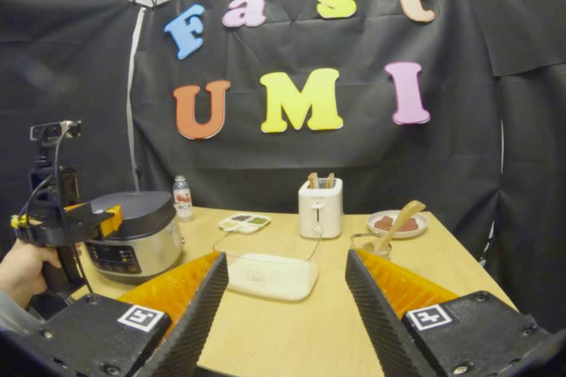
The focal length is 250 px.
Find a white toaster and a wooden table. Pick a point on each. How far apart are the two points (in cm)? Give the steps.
White toaster: pixel (320, 207), depth ≈ 71.4 cm
Wooden table: pixel (289, 346), depth ≈ 28.4 cm
Gap in the image plane ≈ 19.8 cm
Depth gap = 71.4 - 28.4 = 43.0 cm
Distance = sqrt(gap in the image plane^2 + depth gap^2) = sqrt(19.8^2 + 43.0^2) = 47.3 cm
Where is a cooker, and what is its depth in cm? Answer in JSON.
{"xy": [134, 238], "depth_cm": 42.6}
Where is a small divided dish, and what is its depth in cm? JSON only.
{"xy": [244, 223], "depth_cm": 86.5}
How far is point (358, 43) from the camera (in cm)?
102.4
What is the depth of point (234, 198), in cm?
114.9
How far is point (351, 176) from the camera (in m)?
1.03
